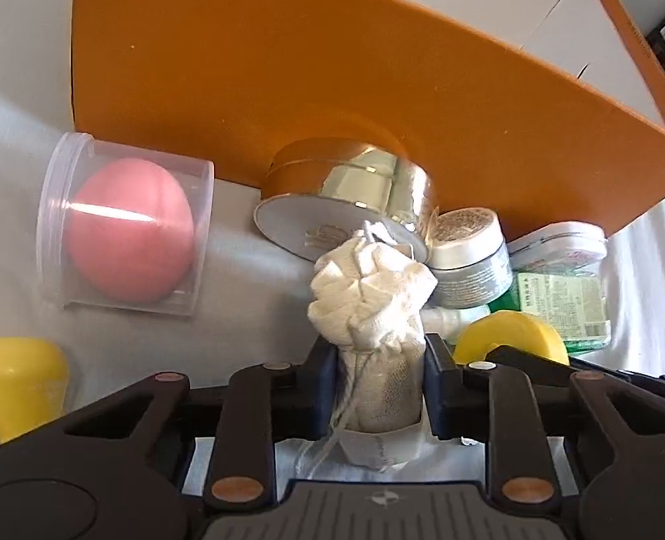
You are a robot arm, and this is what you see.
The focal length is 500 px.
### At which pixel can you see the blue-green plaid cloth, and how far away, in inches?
I don't see any blue-green plaid cloth in this image.

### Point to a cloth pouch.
(376, 309)

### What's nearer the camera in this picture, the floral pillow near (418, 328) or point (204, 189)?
I can't find the floral pillow in this picture.

